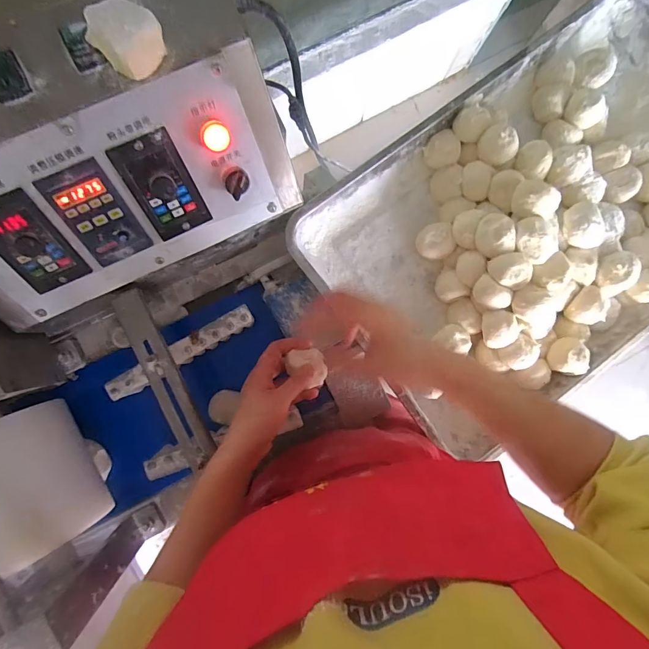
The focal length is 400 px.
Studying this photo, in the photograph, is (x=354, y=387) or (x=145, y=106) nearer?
(x=145, y=106)

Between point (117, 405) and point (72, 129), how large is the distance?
0.368 metres

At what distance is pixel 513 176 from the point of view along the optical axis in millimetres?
495

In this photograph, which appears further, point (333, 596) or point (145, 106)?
point (145, 106)

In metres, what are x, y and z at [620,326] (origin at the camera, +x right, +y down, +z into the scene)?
(0.393, 0.003, 0.534)

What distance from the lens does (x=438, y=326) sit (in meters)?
0.545

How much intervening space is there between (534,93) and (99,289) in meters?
0.622

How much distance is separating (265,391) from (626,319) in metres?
0.488

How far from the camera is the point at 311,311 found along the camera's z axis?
0.541 m

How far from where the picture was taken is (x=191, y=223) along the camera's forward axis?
1.400 feet

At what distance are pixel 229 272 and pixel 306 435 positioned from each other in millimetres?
260

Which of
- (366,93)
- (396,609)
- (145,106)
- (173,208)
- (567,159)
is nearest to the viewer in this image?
(396,609)

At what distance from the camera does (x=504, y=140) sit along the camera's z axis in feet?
1.597

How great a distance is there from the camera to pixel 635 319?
53.4 cm

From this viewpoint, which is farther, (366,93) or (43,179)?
(366,93)

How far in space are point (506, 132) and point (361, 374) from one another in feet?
1.183

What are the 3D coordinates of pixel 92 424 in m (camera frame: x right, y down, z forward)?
(-0.311, 0.135, 0.536)

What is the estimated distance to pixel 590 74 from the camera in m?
0.540

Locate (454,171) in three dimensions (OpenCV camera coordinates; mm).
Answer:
(170, -201, 520)

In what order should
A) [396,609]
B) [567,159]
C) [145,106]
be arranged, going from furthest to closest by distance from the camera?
[567,159], [145,106], [396,609]

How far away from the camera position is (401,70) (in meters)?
1.304

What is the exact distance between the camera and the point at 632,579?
209mm

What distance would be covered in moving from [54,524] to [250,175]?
0.437 m
